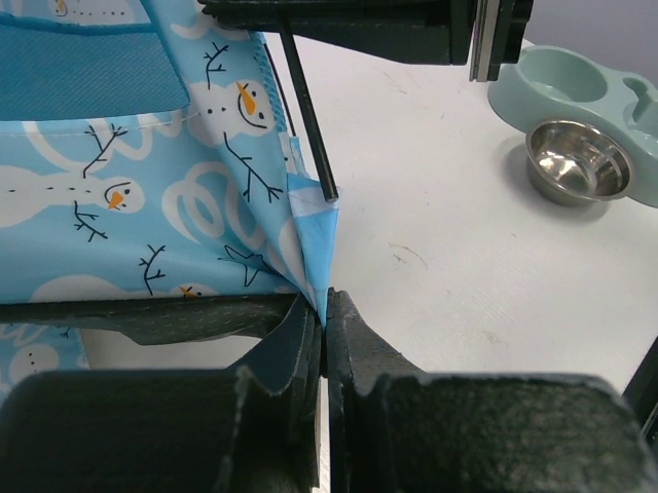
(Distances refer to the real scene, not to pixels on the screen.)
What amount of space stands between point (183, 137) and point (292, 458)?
13.5cm

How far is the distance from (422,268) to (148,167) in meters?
0.309

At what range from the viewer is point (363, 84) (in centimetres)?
56.8

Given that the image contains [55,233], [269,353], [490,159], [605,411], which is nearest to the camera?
[605,411]

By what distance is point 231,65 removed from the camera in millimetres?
146

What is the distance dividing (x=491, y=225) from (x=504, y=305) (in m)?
0.100

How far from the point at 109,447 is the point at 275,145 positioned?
12.6 centimetres

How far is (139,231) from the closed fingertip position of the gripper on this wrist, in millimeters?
77

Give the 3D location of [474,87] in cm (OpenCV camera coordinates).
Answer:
(21.2, -24.5, 59.4)

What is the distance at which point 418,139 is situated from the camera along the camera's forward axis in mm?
521

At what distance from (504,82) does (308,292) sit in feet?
1.850

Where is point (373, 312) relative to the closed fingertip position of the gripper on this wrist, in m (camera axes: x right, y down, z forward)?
(0.042, 0.040, 0.235)

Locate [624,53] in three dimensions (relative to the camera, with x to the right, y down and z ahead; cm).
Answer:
(47.2, -32.0, 64.2)

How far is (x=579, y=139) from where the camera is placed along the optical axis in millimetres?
501

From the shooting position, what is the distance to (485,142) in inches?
20.97

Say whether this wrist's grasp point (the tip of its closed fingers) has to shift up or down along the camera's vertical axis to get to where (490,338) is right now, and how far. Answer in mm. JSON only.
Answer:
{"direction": "down", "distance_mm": 65}

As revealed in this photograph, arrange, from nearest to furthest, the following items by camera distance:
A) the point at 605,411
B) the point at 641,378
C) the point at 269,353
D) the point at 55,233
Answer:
the point at 605,411
the point at 269,353
the point at 55,233
the point at 641,378

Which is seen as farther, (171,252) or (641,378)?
(641,378)

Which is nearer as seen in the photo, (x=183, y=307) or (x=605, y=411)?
(x=605, y=411)

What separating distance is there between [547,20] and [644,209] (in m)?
0.399

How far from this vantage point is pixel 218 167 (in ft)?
0.509

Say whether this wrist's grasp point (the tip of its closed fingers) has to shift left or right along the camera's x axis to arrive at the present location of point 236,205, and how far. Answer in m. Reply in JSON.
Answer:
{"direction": "left", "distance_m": 0.034}

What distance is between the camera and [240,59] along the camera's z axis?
14.5 centimetres

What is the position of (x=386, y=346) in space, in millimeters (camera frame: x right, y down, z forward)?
(13, 22, 93)

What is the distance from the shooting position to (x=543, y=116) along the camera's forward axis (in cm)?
52.9

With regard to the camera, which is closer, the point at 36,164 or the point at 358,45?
the point at 358,45

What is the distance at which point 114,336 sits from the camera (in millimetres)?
343
